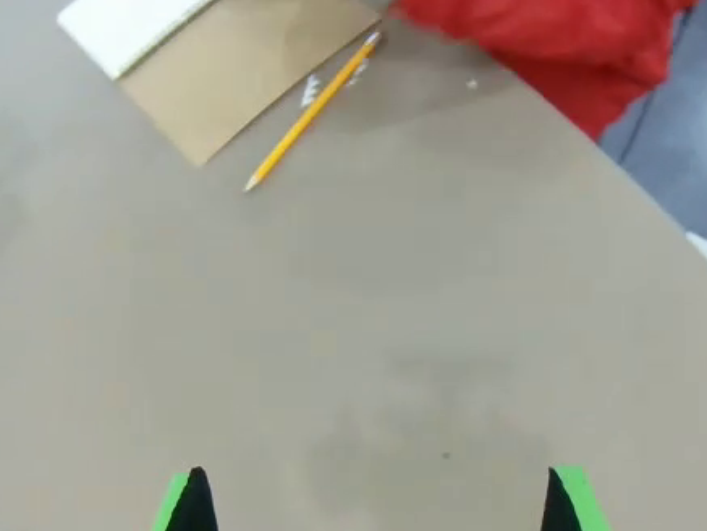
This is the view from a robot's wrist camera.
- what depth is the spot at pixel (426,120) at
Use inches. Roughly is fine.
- about 18 inches
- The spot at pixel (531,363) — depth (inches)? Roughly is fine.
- about 16 inches
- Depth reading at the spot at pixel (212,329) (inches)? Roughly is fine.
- about 17 inches
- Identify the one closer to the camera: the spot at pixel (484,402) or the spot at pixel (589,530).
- the spot at pixel (589,530)
